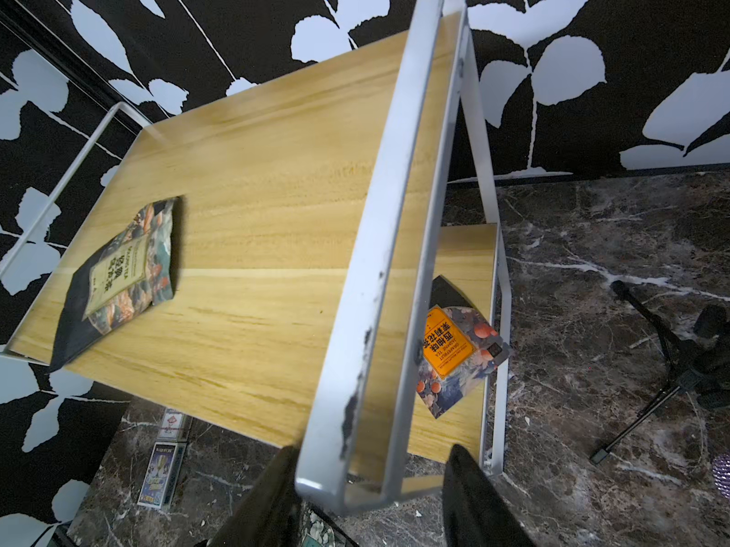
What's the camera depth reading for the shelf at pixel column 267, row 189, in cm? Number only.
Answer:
15.8
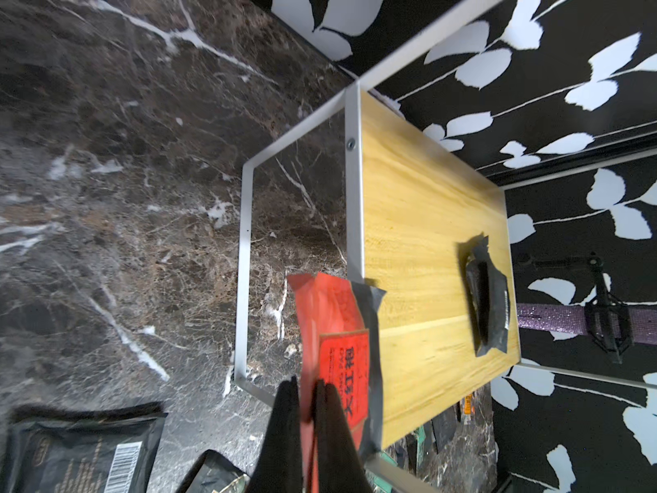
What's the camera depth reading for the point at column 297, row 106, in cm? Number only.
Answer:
34.9
